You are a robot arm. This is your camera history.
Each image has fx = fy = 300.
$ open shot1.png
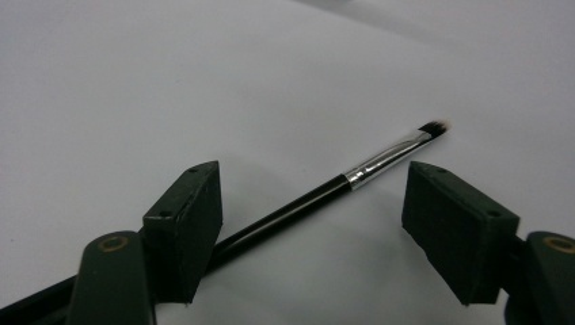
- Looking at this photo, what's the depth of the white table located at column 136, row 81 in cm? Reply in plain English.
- I'd estimate 13.3 centimetres.
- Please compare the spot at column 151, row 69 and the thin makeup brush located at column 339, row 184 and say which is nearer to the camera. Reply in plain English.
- The thin makeup brush located at column 339, row 184 is closer.
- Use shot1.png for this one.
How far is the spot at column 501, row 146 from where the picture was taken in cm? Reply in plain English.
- The depth is 12.3 centimetres.
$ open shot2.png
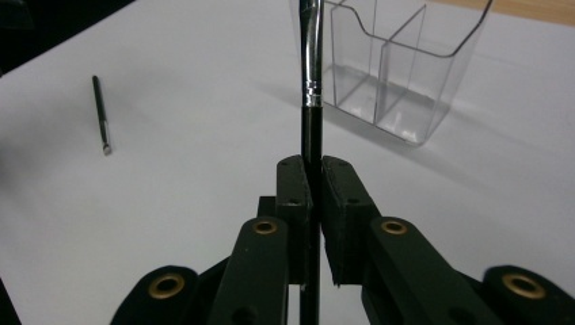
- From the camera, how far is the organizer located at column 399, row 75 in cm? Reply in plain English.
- About 19.8 centimetres.
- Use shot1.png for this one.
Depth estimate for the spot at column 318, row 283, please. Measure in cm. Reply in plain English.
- Its depth is about 9.9 centimetres.
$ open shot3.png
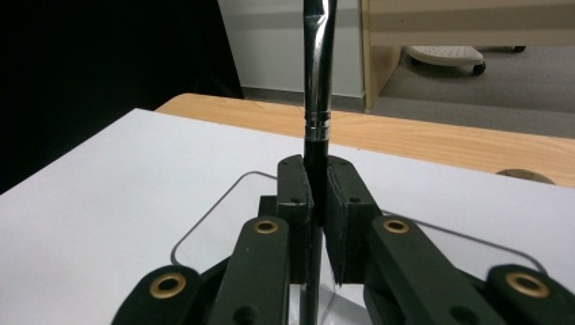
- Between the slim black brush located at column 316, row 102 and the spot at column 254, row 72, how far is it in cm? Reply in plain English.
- I get 160.4 centimetres.
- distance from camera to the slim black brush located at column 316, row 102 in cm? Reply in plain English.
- Approximately 8.7 centimetres.
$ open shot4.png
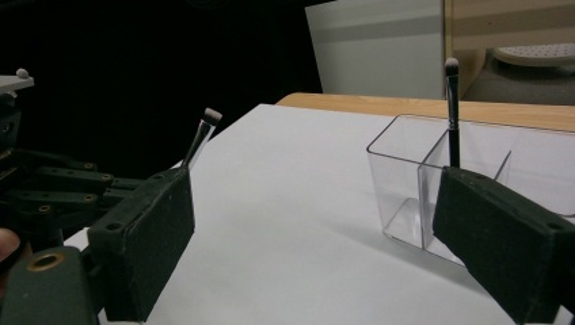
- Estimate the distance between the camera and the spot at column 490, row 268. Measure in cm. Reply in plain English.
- Close to 7.7 centimetres.
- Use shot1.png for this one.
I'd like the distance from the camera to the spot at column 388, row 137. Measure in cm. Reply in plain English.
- About 12.4 centimetres from the camera.
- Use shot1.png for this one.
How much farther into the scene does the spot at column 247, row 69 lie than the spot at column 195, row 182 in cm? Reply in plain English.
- Something like 5.9 centimetres.
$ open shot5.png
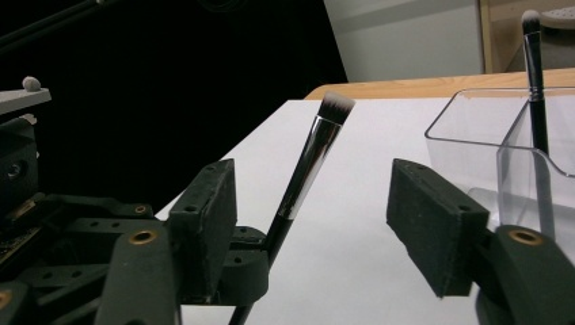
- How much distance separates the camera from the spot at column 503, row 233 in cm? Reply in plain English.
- 6.6 centimetres, roughly.
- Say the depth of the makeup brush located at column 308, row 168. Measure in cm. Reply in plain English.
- I'd say 10.3 centimetres.
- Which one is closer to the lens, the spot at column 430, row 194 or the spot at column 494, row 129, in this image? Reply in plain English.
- It looks like the spot at column 430, row 194 is nearer.
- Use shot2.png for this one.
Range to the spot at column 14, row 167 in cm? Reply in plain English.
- About 30.1 centimetres from the camera.
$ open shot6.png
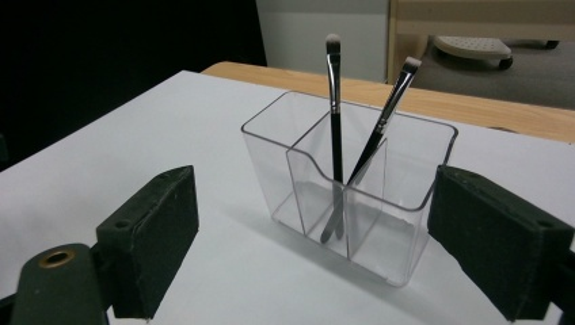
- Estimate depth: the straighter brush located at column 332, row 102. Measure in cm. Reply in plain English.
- Approximately 20.6 centimetres.
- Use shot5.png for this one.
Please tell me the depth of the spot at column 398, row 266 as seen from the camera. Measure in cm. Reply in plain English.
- The depth is 24.0 centimetres.
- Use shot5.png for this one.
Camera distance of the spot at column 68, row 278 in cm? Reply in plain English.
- It's 10.5 centimetres away.
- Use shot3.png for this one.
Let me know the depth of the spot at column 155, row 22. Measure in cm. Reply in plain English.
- That's 128.5 centimetres.
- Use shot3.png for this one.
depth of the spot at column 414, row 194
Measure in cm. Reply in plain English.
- I'd say 25.2 centimetres.
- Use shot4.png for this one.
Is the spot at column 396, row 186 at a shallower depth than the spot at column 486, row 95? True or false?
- true
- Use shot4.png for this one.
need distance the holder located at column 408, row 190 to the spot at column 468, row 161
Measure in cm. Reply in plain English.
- Looks like 6.0 centimetres.
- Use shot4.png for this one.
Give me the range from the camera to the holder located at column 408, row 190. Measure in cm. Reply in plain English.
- 22.4 centimetres from the camera.
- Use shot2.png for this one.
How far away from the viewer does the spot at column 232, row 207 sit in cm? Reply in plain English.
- The spot at column 232, row 207 sits about 23.2 centimetres away.
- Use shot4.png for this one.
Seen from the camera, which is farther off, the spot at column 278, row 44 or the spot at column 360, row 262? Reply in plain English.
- That's the spot at column 278, row 44.
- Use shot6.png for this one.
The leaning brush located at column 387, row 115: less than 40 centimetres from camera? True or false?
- true
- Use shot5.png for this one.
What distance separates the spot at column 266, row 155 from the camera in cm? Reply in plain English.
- Estimated at 47.9 centimetres.
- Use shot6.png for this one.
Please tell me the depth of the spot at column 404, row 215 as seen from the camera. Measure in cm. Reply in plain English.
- Approximately 15.5 centimetres.
